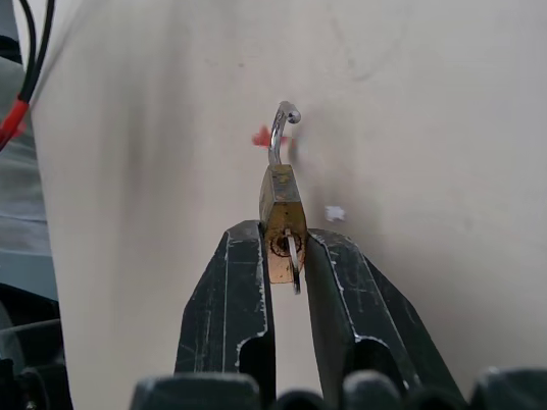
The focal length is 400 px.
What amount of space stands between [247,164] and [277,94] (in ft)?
0.09

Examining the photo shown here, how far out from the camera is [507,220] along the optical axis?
3.59 inches

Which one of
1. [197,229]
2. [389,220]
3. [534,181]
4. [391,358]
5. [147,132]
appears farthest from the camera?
[147,132]

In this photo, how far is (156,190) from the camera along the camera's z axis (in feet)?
0.64

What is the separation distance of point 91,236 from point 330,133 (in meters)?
0.17

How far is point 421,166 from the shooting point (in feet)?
0.35

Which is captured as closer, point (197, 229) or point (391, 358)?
point (391, 358)

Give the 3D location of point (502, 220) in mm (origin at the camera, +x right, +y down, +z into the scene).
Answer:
(51, 4, 92)

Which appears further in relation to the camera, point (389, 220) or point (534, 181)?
point (389, 220)

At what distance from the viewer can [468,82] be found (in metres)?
0.10

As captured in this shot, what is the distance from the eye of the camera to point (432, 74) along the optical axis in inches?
4.26

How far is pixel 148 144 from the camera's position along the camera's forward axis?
207mm

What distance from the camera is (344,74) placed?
0.13 m

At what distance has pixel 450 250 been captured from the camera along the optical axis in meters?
0.10

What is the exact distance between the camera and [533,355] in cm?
8.5

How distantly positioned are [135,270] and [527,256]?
16.3 cm

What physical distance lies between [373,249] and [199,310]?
6.1 centimetres

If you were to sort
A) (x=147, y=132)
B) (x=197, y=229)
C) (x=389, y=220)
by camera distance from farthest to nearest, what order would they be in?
1. (x=147, y=132)
2. (x=197, y=229)
3. (x=389, y=220)

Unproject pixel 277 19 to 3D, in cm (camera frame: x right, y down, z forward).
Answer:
(0.1, -6.9, 15.2)

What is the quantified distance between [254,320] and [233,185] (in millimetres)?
98

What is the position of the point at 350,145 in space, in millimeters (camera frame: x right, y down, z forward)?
(23, -18, 122)

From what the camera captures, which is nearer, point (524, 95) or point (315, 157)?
point (524, 95)

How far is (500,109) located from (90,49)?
271mm
